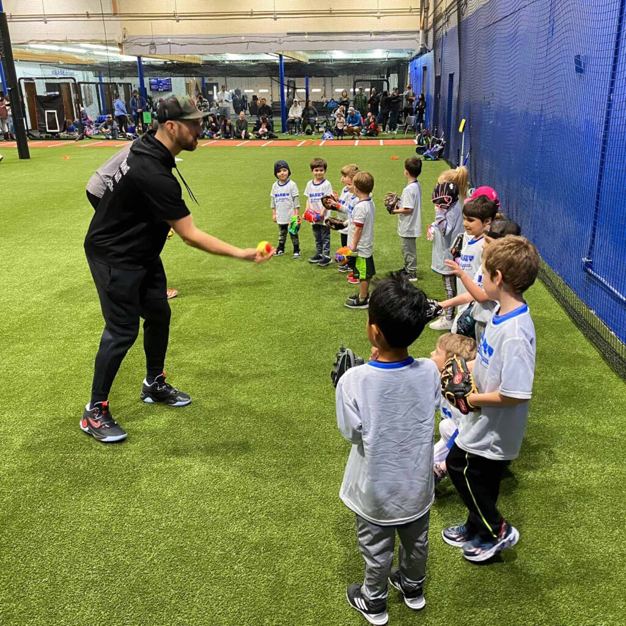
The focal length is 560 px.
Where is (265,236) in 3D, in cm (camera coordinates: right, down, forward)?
(-79, -125, 923)

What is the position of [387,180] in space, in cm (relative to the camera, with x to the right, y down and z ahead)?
(189, -338, 1423)

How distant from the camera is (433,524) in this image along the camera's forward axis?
3.11 m

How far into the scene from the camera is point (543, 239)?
749 cm

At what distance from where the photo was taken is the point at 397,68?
3559cm

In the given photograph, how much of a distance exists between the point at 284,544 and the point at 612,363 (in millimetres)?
3371

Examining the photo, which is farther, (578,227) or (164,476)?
(578,227)

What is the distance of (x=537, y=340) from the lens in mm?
5512

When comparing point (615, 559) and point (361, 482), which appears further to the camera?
point (615, 559)

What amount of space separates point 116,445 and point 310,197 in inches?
177

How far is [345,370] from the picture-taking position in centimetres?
252

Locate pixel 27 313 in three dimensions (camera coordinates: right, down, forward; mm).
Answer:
(-3149, 3, 6188)

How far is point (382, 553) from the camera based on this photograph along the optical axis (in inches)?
91.6

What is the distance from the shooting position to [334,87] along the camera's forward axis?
39.9 meters

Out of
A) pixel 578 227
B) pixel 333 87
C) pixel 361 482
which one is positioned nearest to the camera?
pixel 361 482

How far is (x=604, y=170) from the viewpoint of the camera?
552 cm

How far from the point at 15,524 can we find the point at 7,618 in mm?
680

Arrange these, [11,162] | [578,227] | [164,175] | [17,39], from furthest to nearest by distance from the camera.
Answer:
[17,39] > [11,162] > [578,227] > [164,175]

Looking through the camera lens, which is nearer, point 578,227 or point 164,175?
point 164,175

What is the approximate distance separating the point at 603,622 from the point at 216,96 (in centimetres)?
4005

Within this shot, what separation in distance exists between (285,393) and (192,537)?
163 cm

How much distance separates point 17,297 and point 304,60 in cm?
2975

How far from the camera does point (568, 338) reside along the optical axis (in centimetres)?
539
